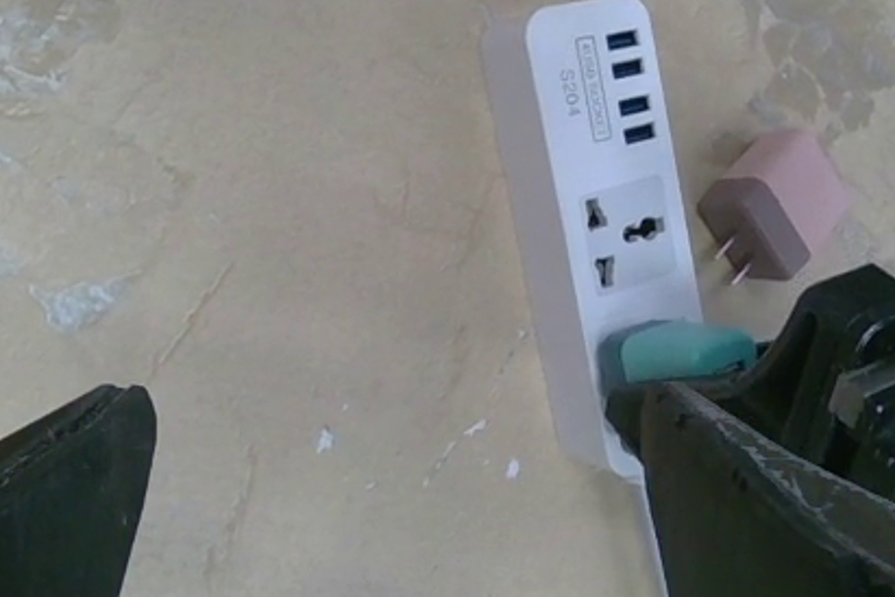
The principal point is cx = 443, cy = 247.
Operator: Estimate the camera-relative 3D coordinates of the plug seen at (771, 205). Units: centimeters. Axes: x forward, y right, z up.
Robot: (34.2, 12.0, 1.5)
